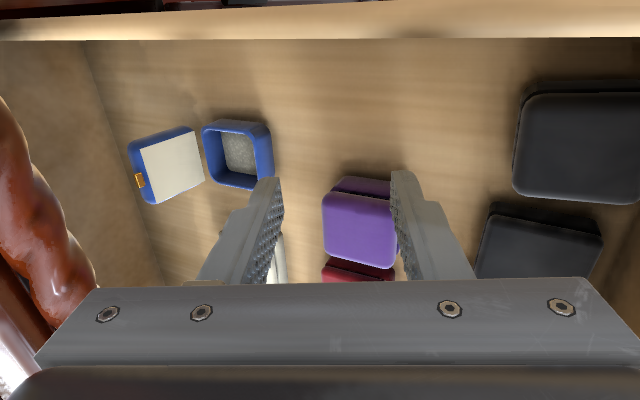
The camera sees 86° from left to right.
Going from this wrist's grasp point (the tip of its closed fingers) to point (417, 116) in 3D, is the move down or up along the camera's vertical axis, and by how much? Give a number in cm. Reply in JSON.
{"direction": "up", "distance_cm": 4.4}

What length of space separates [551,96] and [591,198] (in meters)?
0.047

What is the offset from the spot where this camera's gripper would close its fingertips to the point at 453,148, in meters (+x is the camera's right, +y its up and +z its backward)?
(0.069, 0.026, -0.034)

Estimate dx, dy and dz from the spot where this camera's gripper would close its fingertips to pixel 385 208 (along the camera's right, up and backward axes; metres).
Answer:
(0.029, -0.008, -0.031)

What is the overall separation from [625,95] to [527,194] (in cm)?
5.0

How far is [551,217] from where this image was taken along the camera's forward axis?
184mm

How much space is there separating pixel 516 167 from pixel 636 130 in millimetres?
41

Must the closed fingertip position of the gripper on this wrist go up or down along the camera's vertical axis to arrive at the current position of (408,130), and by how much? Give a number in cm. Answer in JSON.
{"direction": "up", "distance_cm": 3.7}

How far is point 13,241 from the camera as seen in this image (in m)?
0.142

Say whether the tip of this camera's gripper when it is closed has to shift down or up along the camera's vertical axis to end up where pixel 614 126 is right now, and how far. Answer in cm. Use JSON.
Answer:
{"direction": "up", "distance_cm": 2.4}

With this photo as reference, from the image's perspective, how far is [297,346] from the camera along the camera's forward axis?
63 millimetres

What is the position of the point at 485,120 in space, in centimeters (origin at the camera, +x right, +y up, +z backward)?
(8.8, 4.2, -18.4)

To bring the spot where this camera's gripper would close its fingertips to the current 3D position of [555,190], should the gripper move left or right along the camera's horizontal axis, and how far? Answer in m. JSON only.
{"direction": "right", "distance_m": 0.094}

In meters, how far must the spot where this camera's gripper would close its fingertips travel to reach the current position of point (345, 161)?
0.073

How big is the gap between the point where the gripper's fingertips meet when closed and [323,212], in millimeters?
51

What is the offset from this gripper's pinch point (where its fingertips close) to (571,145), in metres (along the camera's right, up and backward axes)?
(0.094, 0.018, 0.024)

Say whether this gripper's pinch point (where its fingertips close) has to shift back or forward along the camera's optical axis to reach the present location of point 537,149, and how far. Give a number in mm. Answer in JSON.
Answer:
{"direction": "back", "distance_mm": 18}

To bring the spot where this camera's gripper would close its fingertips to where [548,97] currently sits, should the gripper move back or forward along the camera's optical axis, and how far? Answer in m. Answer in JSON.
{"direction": "back", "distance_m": 0.025}

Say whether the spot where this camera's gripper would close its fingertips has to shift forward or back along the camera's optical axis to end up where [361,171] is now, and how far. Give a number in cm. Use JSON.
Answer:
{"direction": "forward", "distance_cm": 6.7}

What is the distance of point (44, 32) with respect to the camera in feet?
0.442
